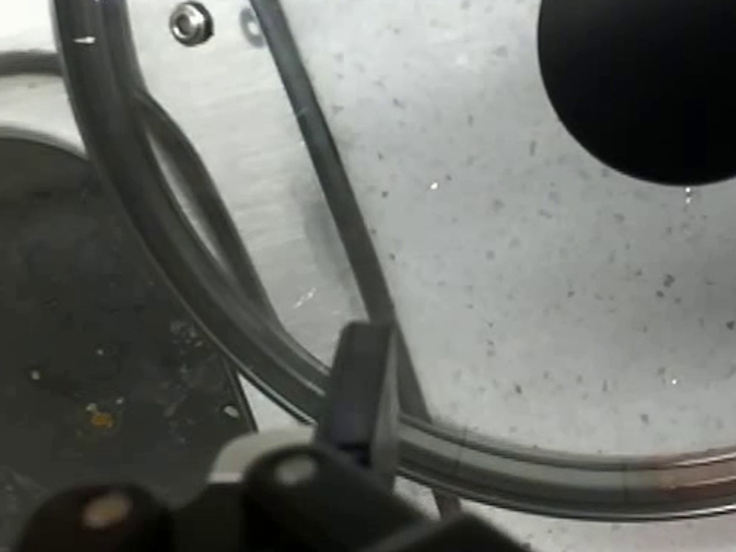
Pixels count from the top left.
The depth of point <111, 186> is 27.2 cm.
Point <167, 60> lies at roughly 26.9 cm from the camera.
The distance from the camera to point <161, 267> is 27.7 cm.
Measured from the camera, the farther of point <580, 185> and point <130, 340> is point <130, 340>.
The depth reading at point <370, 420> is 13.1 cm.
